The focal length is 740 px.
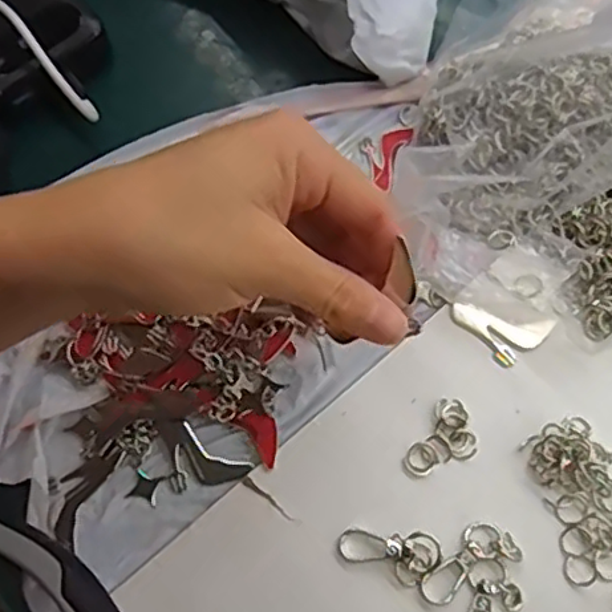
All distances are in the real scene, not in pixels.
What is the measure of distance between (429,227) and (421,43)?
115mm

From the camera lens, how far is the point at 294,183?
23.9cm

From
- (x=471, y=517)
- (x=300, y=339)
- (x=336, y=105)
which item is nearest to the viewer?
(x=471, y=517)

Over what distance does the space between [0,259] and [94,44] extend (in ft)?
0.686

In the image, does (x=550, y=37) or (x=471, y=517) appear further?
(x=550, y=37)

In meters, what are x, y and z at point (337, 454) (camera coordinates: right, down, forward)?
(0.014, 0.063, 0.315)

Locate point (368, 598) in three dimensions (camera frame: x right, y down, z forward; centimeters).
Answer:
(2.5, 11.5, 29.0)

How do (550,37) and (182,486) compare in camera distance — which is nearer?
(182,486)

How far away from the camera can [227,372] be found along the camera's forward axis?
1.058 feet

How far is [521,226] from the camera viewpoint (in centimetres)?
34.3

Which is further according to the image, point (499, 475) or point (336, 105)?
point (336, 105)

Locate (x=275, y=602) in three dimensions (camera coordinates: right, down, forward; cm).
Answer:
(-1.2, 11.7, 29.3)

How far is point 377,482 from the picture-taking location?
309 mm

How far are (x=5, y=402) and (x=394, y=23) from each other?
9.77 inches

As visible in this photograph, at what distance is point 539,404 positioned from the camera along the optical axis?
0.319 meters

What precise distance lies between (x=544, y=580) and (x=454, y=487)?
0.049 metres

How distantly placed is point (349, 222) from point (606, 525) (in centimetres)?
16.3

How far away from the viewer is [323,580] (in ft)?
0.966

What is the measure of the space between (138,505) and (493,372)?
16.2cm

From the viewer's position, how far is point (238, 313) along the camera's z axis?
333 millimetres

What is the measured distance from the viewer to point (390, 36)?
0.357m

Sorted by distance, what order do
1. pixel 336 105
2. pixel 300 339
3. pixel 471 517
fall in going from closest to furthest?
pixel 471 517 → pixel 300 339 → pixel 336 105

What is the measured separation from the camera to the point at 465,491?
12.01 inches
